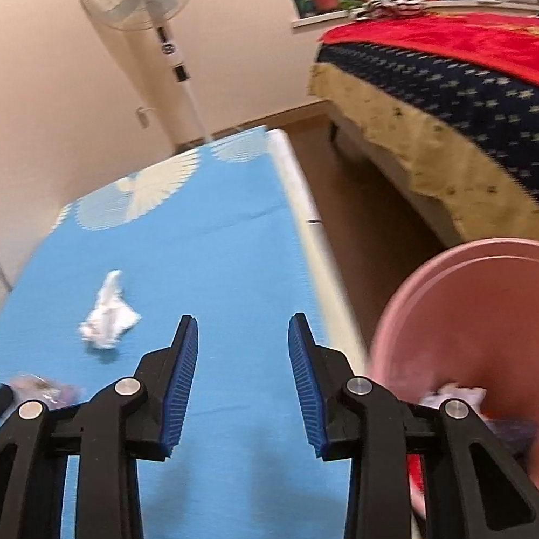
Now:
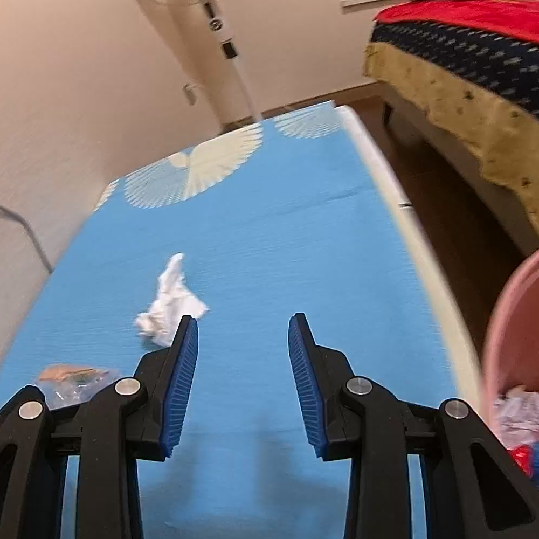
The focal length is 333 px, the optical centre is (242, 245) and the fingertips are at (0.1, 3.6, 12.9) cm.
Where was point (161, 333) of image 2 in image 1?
[99, 337]
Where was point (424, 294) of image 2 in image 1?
[316, 300]
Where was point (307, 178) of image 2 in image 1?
[231, 200]
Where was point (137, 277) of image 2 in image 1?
[81, 292]
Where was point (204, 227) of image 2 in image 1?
[139, 246]
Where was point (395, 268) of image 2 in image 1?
[294, 277]
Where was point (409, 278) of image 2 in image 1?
[304, 285]
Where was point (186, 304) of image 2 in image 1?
[120, 314]
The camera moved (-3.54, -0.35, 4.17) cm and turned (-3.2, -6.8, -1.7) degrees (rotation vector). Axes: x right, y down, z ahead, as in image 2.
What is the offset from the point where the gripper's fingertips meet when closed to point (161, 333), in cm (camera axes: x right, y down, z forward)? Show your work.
Same point in image 1: (99, 337)
Lens distortion: too large to triangulate
Estimated depth ≈ 23.5 cm
Right of the camera ≈ -6.0 cm
Down from the camera ≈ 6.4 cm
From the fingertips = (right, down, depth) − fingertips = (-6.0, 6.4, 23.5) − (0.1, 3.6, 12.9) = (-6.1, 2.8, 10.6) cm
Between the fingers? no
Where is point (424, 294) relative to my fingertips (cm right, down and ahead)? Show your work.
Same point in image 1: (316, 300)
Lens distortion: too large to triangulate
Estimated depth ≈ 18.7 cm
Right of the camera ≈ 11.6 cm
Down from the camera ≈ 3.1 cm
From the fingertips = (right, down, depth) − fingertips = (11.6, 3.1, 18.7) − (0.1, 3.6, 12.9) = (11.5, -0.5, 5.8) cm
Between the fingers? no
